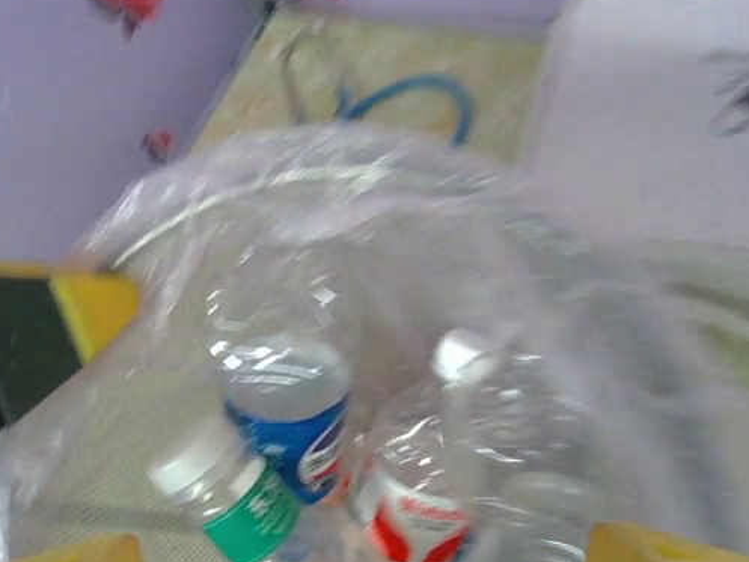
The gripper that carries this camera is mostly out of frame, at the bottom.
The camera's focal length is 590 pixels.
Exercise: find the lateral displacement from the fingertips to the red-and-white-labelled bottle @ 412,522. Report lengths in m. Reply in plain English.
That's 0.028m right.

Exercise: find the lateral displacement from the fingertips to the blue-labelled bottle @ 291,419. Report lengths in m. Reply in plain English.
That's 0.028m left.

Exercise: find the lateral displacement from the fingertips to the green-labelled bottle @ 244,513. Report lengths in m. Reply in plain English.
That's 0.047m left.

Is the blue-labelled bottle @ 291,419 beyond where the jaws end up after a 0.1m advance along their pointing direction? Yes or no?
Yes.

How far past the fingertips, in the pointing direction, is the green-labelled bottle @ 244,513? Report lengths in m. Reply in plain English.
Estimated 0.120m.

How far forward until the jaws are level with the red-and-white-labelled bottle @ 412,522? Report lengths in m. Reply in plain English.
Approximately 0.153m.

